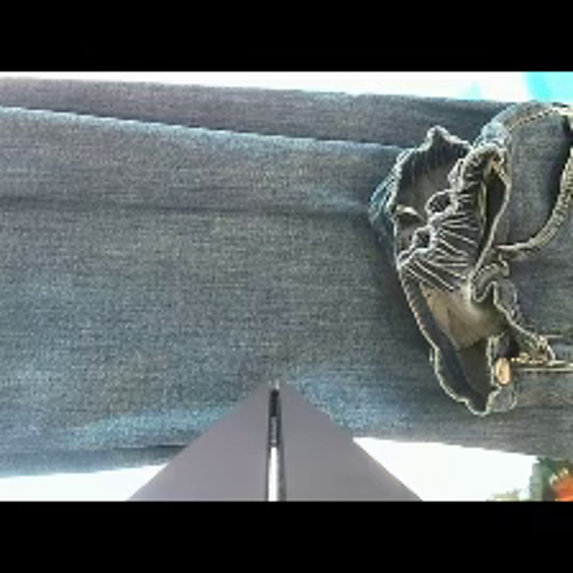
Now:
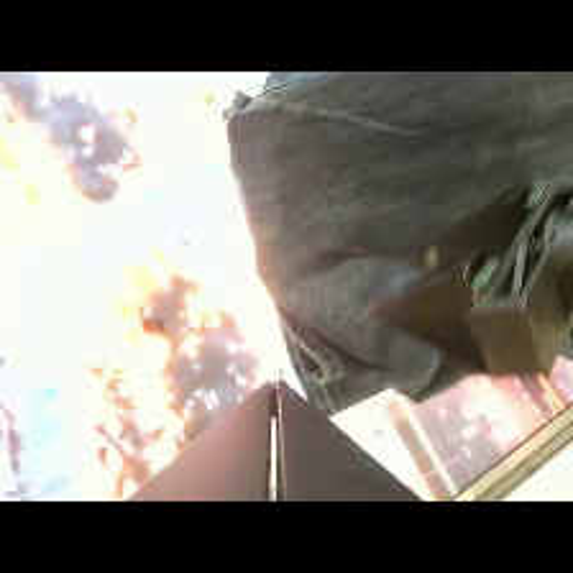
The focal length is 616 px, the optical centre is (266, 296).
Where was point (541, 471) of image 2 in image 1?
out of view
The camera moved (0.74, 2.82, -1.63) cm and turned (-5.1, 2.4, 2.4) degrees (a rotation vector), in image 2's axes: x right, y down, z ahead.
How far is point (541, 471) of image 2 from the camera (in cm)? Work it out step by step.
Match in image 1: out of view, so can't triangulate
Depth by eye ≈ 51.4 cm
